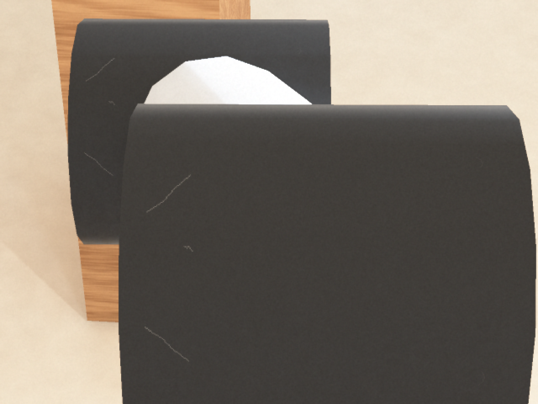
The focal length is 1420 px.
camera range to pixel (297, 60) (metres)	0.45
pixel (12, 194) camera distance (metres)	2.61
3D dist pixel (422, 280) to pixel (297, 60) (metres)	0.18
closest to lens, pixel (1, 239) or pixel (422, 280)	pixel (422, 280)
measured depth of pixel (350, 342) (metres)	0.28
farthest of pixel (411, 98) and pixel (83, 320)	pixel (411, 98)
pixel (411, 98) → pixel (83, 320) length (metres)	0.87
